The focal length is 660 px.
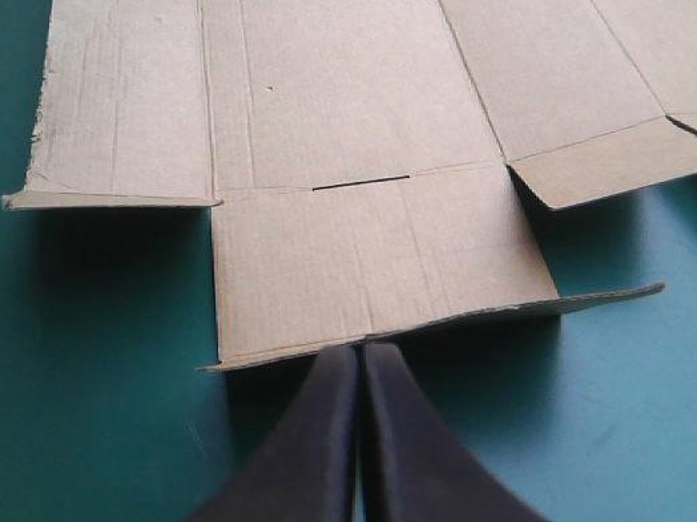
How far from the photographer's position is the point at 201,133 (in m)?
0.415

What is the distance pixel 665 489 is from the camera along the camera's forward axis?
0.973 ft

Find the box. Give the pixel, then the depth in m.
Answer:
[338,93], 0.437 m

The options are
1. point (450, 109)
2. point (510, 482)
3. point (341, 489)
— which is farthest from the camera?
point (450, 109)

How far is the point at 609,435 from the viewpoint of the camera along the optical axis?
12.23 inches

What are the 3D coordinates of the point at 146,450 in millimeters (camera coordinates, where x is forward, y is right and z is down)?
(307, -91, 86)

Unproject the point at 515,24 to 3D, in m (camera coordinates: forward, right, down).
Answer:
(0.477, 0.123, -0.175)

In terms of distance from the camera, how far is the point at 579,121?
42.2cm

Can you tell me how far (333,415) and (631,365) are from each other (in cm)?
27.8

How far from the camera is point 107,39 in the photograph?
465 millimetres

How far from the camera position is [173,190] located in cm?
38.9

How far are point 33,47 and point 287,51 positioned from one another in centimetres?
17.8

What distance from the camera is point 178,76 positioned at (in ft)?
1.460

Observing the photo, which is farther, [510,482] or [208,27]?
[208,27]

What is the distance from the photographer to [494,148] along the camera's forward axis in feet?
1.344

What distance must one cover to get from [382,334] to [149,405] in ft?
0.377

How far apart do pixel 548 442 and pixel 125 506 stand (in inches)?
7.45

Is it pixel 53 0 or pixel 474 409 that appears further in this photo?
pixel 53 0
